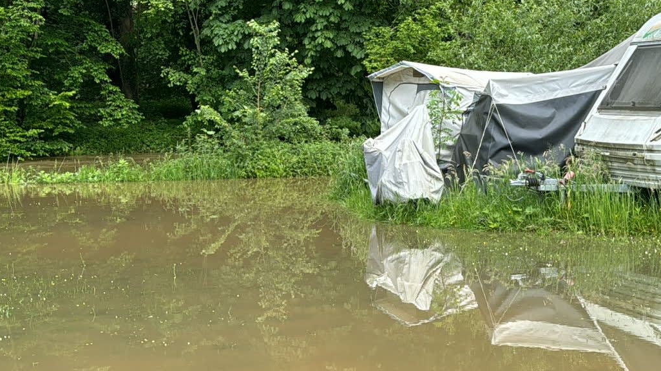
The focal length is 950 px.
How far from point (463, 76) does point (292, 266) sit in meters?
6.54

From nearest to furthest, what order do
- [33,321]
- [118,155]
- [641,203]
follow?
[33,321], [641,203], [118,155]

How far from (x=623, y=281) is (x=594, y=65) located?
5.15 metres

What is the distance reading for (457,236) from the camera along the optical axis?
12072mm

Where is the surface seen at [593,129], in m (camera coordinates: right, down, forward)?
(3.51, -0.75, 12.80)

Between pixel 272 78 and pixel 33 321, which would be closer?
pixel 33 321

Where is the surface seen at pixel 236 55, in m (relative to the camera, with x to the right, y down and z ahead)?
(-2.56, -3.55, 25.98)

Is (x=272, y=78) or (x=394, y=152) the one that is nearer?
(x=394, y=152)

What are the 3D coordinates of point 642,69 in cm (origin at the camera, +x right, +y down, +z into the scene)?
(411, -152, 1261)

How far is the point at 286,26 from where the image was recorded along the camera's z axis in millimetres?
24964

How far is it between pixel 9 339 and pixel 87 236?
17.2 ft

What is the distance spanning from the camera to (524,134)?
13669 millimetres

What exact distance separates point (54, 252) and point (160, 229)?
2.09 m

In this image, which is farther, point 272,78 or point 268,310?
point 272,78

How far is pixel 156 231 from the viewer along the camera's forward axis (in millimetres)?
13049

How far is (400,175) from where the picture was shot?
13.4m

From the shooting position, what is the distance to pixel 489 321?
8.02 meters

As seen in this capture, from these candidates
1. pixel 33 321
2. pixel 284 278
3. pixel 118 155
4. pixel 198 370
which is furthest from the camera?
pixel 118 155

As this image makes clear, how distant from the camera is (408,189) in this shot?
524 inches

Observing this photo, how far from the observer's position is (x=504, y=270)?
9.97 metres

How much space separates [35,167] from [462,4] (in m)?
11.2

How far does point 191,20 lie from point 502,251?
17767mm

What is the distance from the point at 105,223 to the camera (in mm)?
13864
